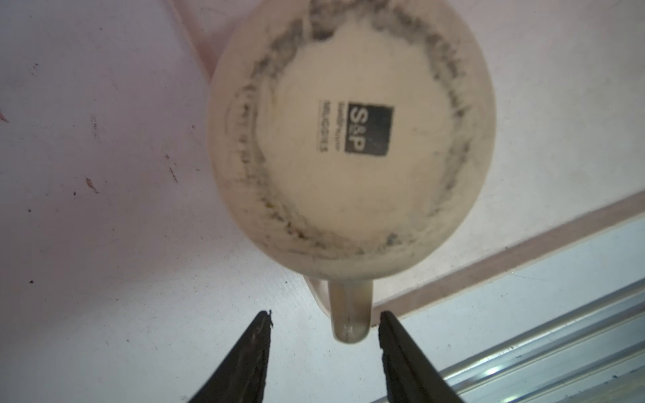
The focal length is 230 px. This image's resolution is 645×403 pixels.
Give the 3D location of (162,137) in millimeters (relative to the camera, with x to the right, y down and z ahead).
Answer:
(-103, -36, 143)

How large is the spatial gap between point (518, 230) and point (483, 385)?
11.9 centimetres

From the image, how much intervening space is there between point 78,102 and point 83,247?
0.091 m

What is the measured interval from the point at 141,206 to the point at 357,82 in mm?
168

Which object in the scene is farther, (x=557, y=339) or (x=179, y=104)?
(x=557, y=339)

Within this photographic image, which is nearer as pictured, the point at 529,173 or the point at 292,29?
the point at 292,29

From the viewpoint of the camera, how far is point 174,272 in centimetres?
16.0

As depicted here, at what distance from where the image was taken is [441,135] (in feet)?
0.171

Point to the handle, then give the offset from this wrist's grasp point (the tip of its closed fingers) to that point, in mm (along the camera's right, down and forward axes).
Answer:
(350, 314), offset (11, -7, -3)

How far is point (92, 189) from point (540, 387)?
35.1 cm

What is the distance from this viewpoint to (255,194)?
0.189 ft

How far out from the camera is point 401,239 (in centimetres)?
5.8

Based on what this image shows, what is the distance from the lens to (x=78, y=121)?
0.465 feet

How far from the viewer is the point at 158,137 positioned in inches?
5.62

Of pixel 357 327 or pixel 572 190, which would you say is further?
pixel 572 190

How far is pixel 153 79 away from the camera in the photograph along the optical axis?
136 mm

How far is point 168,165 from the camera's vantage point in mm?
146

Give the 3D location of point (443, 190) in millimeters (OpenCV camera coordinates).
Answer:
(29, -2, 55)
